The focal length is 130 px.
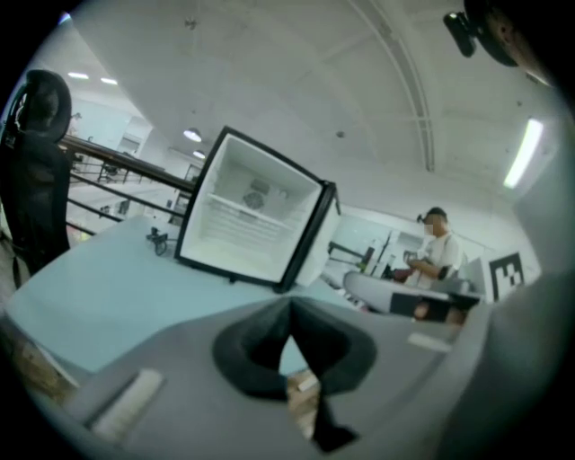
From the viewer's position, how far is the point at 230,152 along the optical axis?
43.6cm

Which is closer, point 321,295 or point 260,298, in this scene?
point 260,298

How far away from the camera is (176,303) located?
249 mm

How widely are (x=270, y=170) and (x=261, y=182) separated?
113mm

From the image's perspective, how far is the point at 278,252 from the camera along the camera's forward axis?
1.958 ft

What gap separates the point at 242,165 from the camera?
0.548m

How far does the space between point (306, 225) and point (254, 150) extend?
0.316 metres

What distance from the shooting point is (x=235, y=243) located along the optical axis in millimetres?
624

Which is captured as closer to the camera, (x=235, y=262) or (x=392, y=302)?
(x=392, y=302)

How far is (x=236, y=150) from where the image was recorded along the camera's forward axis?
16.37 inches

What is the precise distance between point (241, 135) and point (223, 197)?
0.286 meters

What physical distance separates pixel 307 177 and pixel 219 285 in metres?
0.478

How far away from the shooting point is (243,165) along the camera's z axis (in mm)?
549

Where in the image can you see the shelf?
(250,211)

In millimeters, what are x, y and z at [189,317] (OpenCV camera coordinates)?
(-230, 203, 237)

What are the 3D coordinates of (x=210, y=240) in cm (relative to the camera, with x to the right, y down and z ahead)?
(-35.0, 4.7, 55.6)

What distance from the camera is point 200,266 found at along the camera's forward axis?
1.297 ft

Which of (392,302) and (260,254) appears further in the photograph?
(260,254)
